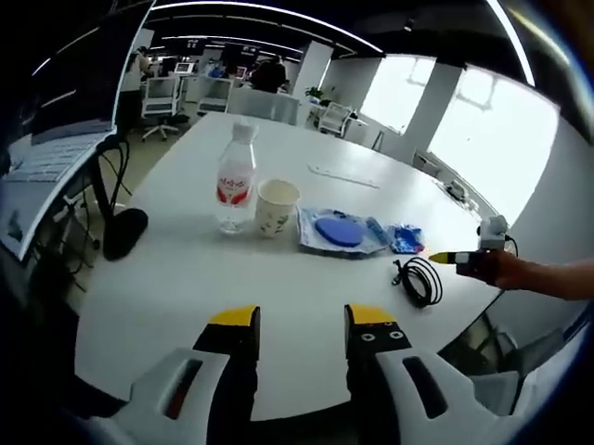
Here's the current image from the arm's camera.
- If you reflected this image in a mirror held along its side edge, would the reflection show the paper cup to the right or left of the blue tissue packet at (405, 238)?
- Right.
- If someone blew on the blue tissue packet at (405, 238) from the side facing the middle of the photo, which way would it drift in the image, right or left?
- Right.
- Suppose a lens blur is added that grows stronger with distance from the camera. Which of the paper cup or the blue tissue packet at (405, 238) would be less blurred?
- The paper cup.
